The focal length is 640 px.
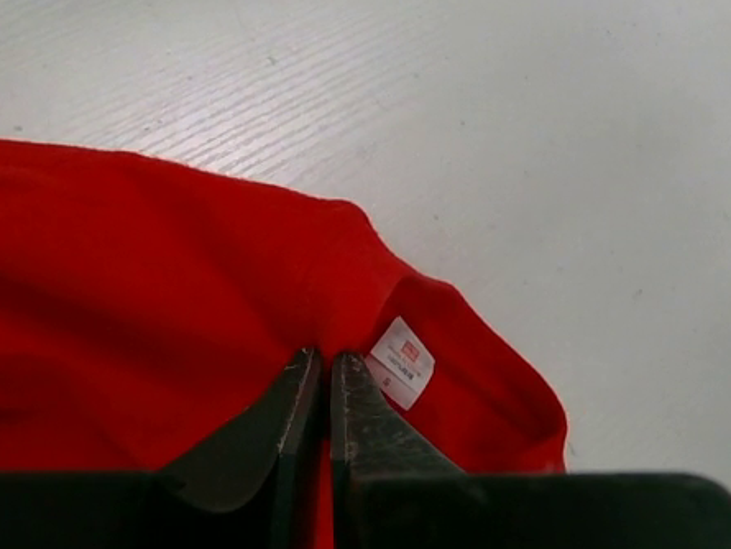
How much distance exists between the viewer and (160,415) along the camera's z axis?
0.20 m

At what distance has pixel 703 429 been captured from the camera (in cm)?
29.4

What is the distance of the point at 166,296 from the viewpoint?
0.20 metres

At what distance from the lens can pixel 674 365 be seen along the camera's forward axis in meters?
0.30

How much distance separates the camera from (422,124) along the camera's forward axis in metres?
0.28

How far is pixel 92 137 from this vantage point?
23.8 centimetres

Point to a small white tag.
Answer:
(399,362)

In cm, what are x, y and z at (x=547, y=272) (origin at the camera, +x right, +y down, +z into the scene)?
(8.0, -0.1, 28.5)

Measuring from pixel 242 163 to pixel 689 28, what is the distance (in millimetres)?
246

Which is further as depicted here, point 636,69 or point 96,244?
point 636,69

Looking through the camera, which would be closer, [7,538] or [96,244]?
[7,538]

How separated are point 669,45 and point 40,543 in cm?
36.9

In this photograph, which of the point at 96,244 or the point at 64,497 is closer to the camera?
the point at 64,497

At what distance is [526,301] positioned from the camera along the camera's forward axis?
27.9 cm

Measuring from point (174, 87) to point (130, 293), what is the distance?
9.7cm

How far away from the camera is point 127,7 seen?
250 millimetres

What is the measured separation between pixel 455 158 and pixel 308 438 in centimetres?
20.0

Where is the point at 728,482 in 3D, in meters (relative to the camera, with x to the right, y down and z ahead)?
(0.167, 0.095, 0.293)
